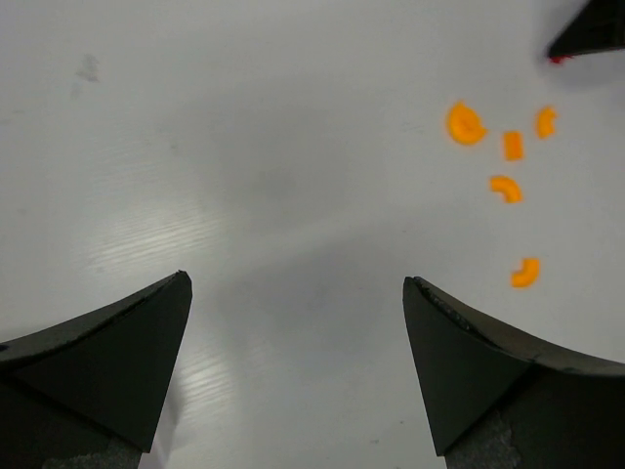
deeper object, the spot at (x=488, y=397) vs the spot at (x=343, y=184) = spot at (x=343, y=184)
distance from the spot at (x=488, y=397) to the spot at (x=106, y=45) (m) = 0.417
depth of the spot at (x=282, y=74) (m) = 0.390
